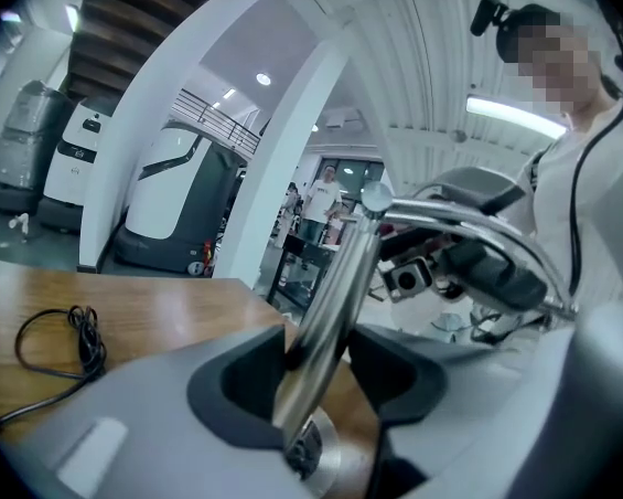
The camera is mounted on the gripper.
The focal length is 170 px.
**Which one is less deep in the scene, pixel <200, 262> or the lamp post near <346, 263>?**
lamp post near <346, 263>

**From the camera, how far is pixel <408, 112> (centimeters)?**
150.5

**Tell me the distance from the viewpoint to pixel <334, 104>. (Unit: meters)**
4.017

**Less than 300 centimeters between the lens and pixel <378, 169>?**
no

